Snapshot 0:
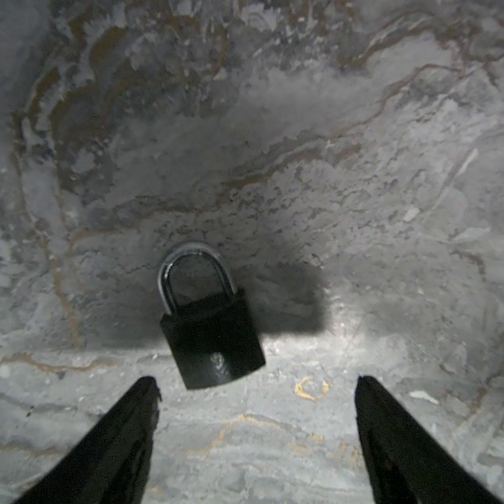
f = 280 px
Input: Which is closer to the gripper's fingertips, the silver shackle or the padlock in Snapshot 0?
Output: the padlock
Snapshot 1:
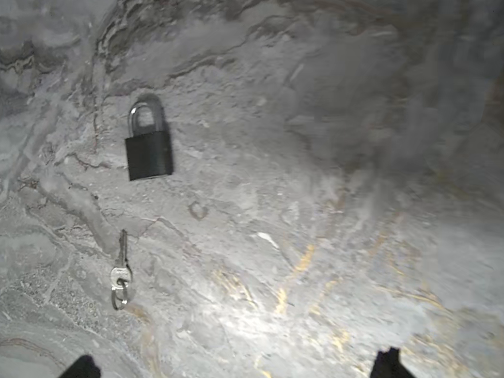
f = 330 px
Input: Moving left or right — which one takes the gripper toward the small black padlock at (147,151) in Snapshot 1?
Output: left
